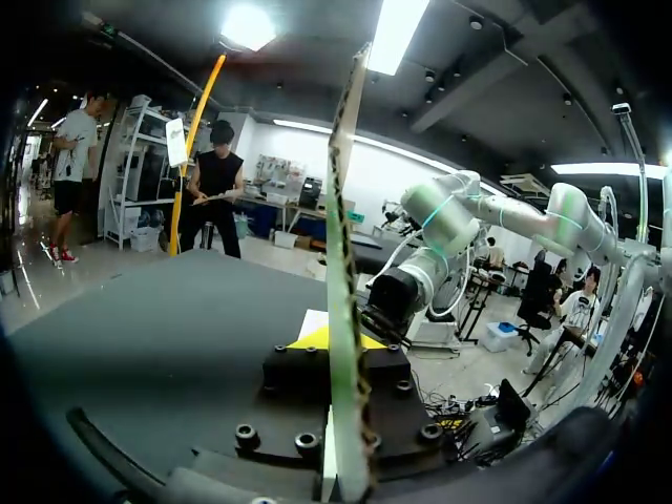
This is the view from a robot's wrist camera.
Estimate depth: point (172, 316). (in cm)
31.6

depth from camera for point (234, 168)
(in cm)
155.9

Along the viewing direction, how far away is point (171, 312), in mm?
325

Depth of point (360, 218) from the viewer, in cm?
450.6

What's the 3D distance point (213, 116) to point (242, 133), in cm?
105.7

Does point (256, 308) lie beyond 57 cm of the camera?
no

